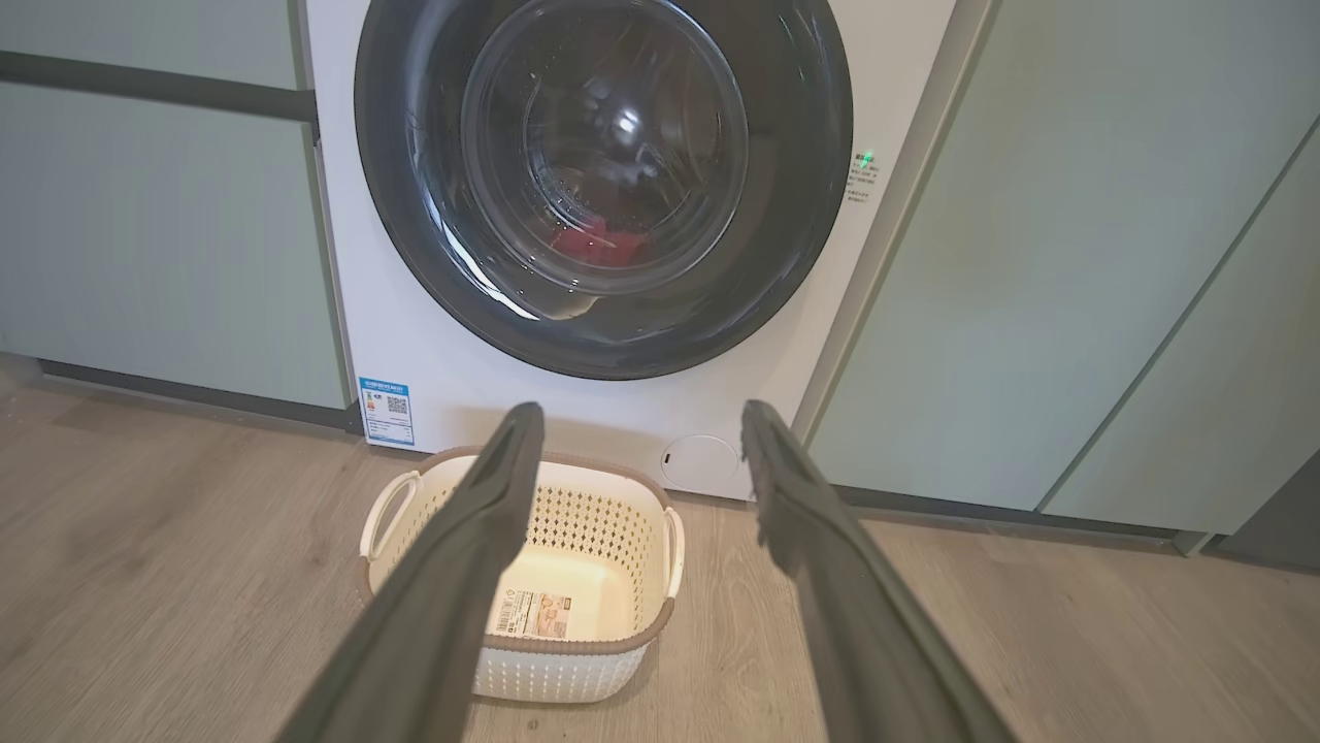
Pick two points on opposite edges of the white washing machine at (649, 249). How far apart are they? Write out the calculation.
True size ≈ 60.8 cm
Edges: (333, 249), (860, 249)
Apparent size = 860 - 333 = 527 px
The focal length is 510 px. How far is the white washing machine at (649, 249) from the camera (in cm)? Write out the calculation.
Distance from the camera = focal length × true size / apparent size = 510 × 60.8 / 527 = 58.8 cm
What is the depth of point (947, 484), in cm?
76.5
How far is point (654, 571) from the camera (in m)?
0.57
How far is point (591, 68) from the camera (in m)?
0.50
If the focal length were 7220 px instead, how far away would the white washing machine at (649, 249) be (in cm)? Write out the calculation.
Distance from the camera = focal length × true size / apparent size = 7220 × 60.8 / 527 = 833.0 cm
